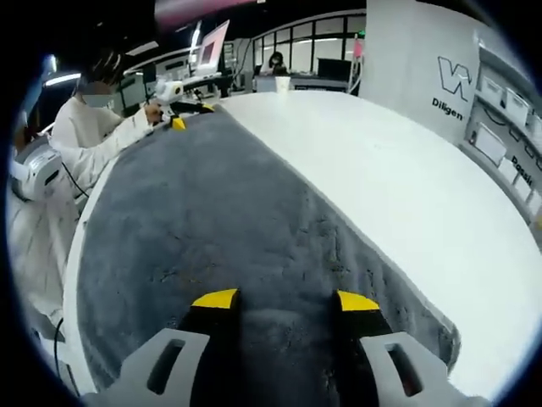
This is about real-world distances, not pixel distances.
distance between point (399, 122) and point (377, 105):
28.9 centimeters.
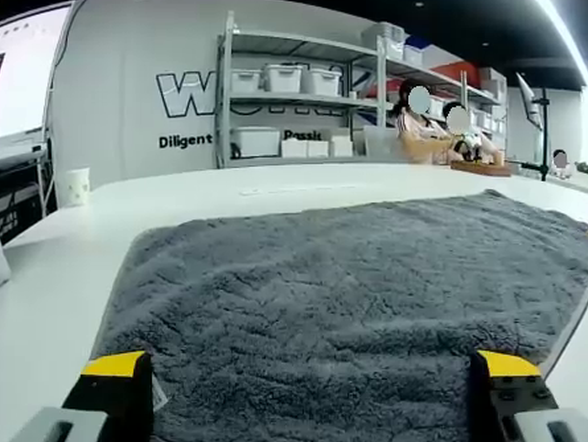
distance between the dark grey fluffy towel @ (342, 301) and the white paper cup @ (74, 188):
66.3 centimeters.
